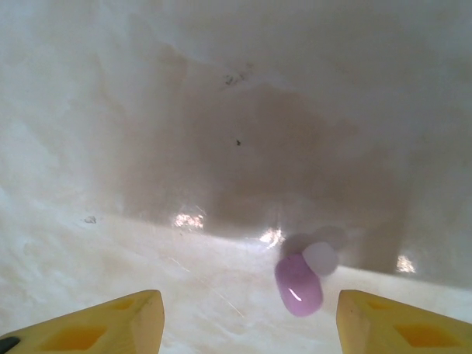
How deep is the pink earbud seen at (x=299, y=283) relative to the fingertips, in the gripper's pointing direction, in centimetres?
Answer: 1.5
Could you tell me how far to the left or right the pink earbud seen at (x=299, y=283) is from the fingers, in centimetres? Positive means right.
Answer: +1.8
